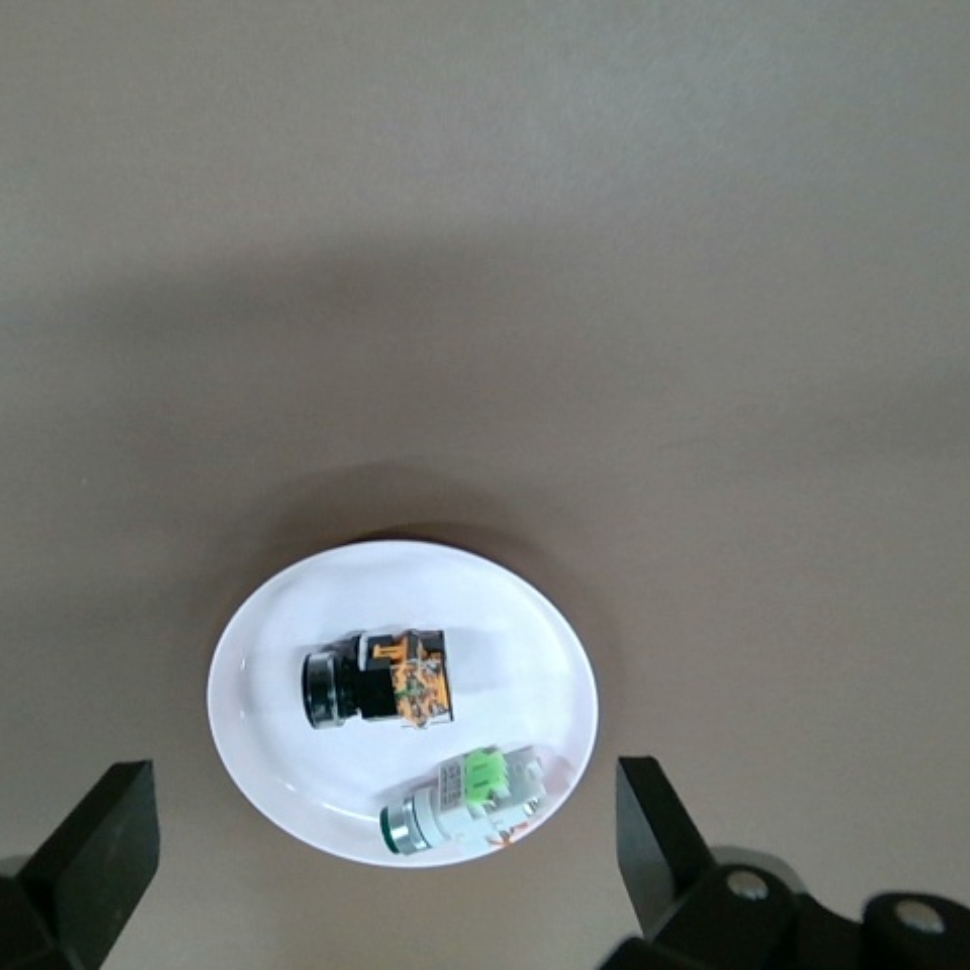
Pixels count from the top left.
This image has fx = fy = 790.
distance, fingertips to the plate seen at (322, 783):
0.259 m
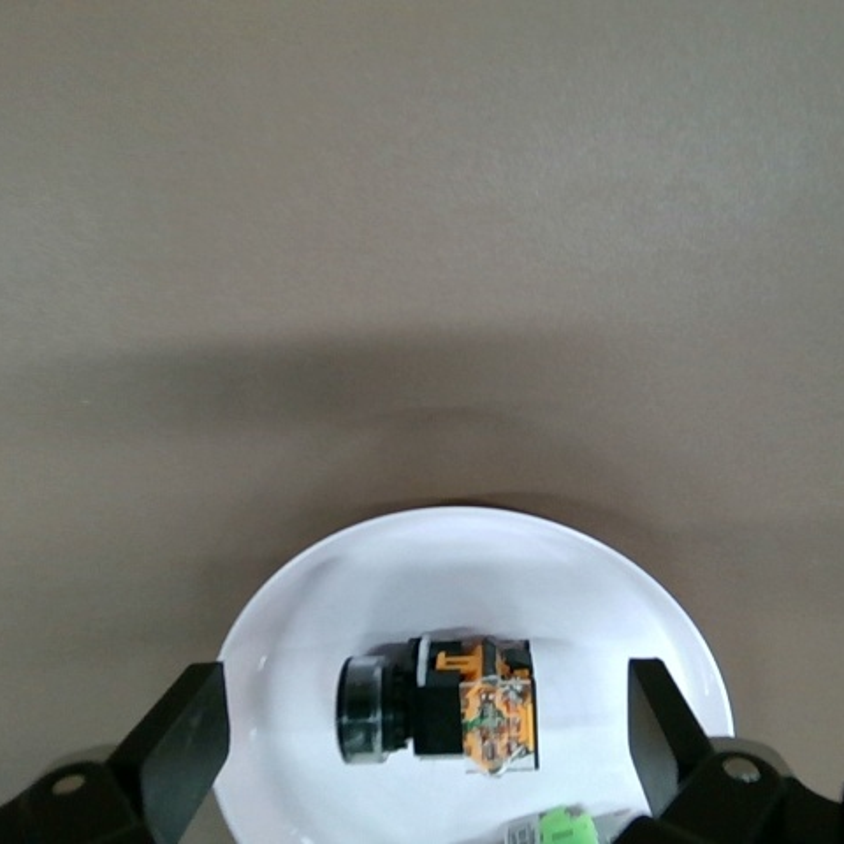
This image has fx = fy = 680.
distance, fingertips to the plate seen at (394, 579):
0.080 m
